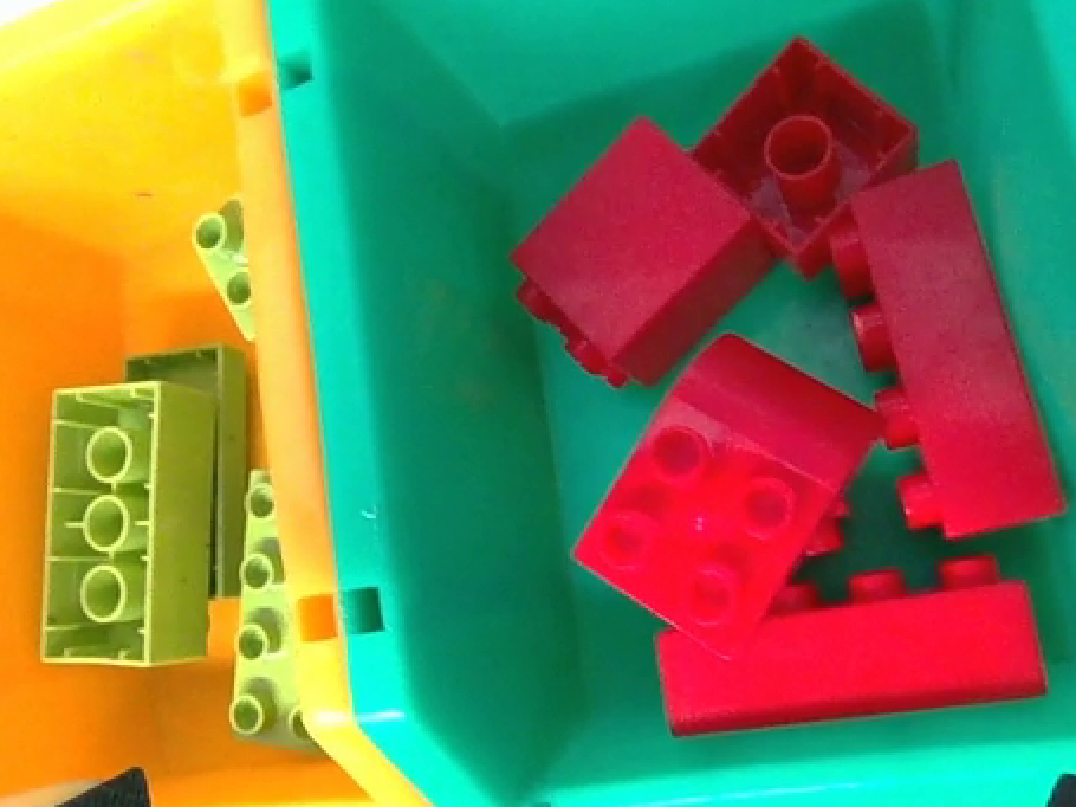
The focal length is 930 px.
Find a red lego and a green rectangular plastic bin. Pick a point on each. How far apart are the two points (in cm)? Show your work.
Red lego: pixel (743, 460), depth: about 15.1 cm
Green rectangular plastic bin: pixel (467, 46), depth: about 18.9 cm
Offset in the image plane: about 9.9 cm
Depth offset = 18.9 - 15.1 = 3.8 cm
Total distance = sqrt(offset in the image plane^2 + depth offset^2) = sqrt(9.9^2 + 3.8^2) = 10.6 cm
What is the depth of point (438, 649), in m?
0.150
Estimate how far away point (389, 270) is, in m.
0.159
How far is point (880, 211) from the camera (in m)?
0.166
